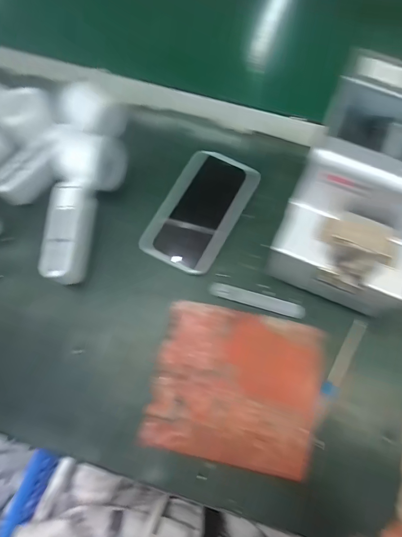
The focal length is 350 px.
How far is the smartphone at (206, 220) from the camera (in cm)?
40.0
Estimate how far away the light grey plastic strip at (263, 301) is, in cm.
37.4
